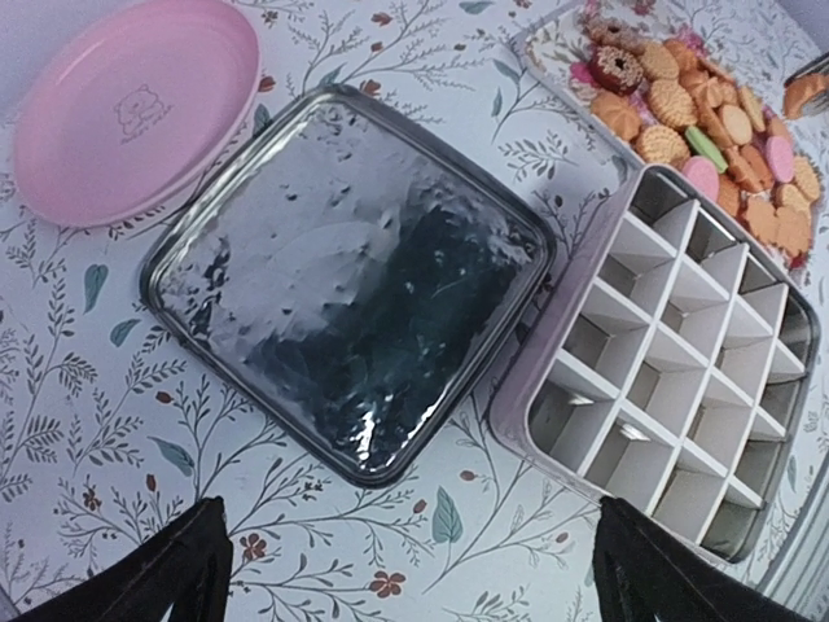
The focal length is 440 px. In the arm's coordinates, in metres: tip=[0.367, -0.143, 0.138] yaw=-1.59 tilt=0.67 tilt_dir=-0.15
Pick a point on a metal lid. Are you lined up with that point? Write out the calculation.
Metal lid: pixel (347, 277)
Spot straight below the gripper: (386, 458)
Offset right in the image ≈ -0.022 m
Offset up in the image ≈ 0.098 m
Image right, in the arm's axes = (cos(yaw), sin(yaw)) = (cos(-1.59), sin(-1.59)) = (-0.019, -1.000)
Image up, in the arm's axes = (-sin(yaw), cos(yaw)) = (1.000, -0.019)
Move = offset right * image right + offset up * image up = -0.022 * (-0.019, -1.000) + 0.098 * (1.000, -0.019) = (0.098, 0.020) m
New position = tip + move = (0.367, -0.143) + (0.098, 0.020) = (0.465, -0.123) m
Length of the move = sqrt(0.098^2 + 0.020^2) = 0.100 m
Lined up (within 0.02 m)? 0.100 >= 0.02, so no
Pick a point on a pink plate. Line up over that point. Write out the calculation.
Pink plate: pixel (131, 105)
Spot straight below the gripper: (386, 458)
Offset right in the image ≈ -0.187 m
Offset up in the image ≈ 0.223 m
Image right, in the arm's axes = (cos(yaw), sin(yaw)) = (cos(-1.59), sin(-1.59)) = (-0.019, -1.000)
Image up, in the arm's axes = (-sin(yaw), cos(yaw)) = (1.000, -0.019)
Move = offset right * image right + offset up * image up = -0.187 * (-0.019, -1.000) + 0.223 * (1.000, -0.019) = (0.227, 0.183) m
New position = tip + move = (0.367, -0.143) + (0.227, 0.183) = (0.594, 0.040) m
Length of the move = sqrt(0.227^2 + 0.183^2) = 0.292 m
Lined up already (within 0.02 m)? 0.292 >= 0.02, so no
